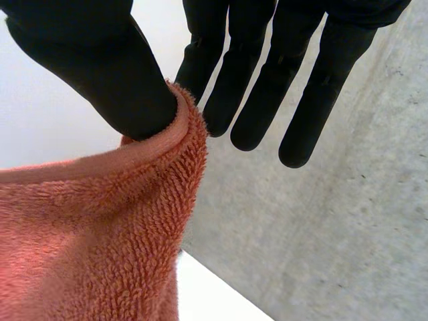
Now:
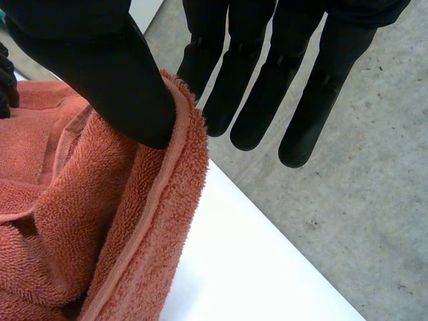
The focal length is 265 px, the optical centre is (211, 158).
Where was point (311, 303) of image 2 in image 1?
out of view
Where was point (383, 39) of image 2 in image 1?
[356, 151]
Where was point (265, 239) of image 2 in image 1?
out of view
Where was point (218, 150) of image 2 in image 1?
[235, 275]
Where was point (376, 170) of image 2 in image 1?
[397, 274]
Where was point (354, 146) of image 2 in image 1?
[366, 252]
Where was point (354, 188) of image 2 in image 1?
[382, 296]
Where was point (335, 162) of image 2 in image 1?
[353, 271]
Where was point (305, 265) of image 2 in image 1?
out of view
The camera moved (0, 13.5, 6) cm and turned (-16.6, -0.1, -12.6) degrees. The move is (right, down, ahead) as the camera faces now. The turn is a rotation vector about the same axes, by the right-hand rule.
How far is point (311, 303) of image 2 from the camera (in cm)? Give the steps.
Same point in image 1: out of view, so can't triangulate
Estimated depth ≈ 47.8 cm
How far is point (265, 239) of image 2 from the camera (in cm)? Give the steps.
Same point in image 1: out of view, so can't triangulate
Estimated depth ≈ 55.4 cm
